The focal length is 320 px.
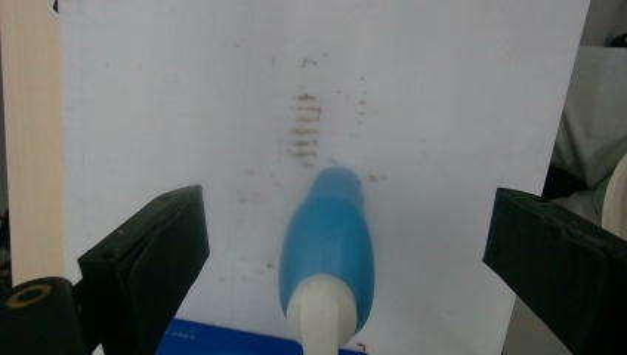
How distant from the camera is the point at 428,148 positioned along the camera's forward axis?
1.022ft

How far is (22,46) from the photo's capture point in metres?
0.337

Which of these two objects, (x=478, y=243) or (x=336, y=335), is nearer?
(x=336, y=335)

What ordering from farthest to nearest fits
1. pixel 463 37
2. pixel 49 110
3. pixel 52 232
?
pixel 52 232
pixel 49 110
pixel 463 37

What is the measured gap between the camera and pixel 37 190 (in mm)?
363

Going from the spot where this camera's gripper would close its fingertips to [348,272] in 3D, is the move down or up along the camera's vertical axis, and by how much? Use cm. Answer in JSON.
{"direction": "down", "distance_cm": 3.9}

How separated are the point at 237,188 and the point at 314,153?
0.089 meters

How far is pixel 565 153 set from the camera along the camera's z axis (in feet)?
1.498

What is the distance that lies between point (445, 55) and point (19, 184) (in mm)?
480

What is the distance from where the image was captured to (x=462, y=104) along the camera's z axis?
0.990ft

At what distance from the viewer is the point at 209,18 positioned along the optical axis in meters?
0.312

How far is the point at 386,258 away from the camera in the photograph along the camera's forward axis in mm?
333

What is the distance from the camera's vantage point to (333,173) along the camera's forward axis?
12.19 inches

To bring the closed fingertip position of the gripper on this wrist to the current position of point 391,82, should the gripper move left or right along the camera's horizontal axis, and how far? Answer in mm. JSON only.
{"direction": "right", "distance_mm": 64}

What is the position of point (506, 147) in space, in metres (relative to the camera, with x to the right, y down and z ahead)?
(0.183, -0.029, 0.304)

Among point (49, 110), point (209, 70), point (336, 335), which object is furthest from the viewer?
point (49, 110)

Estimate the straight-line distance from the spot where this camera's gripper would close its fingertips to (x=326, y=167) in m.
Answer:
0.212

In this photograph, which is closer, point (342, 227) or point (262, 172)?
point (342, 227)

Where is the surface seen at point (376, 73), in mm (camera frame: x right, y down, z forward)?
(59, -100, 305)

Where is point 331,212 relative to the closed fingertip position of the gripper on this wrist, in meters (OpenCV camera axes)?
(0.000, 0.011, 0.060)

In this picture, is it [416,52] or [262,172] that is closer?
[416,52]

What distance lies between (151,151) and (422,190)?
284 millimetres

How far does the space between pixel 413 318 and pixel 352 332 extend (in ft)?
0.750

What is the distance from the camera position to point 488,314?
1.090 feet

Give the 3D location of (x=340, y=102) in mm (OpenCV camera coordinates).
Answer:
(26, -73, 313)

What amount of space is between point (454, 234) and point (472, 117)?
0.116m

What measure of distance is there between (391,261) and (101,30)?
0.381 m
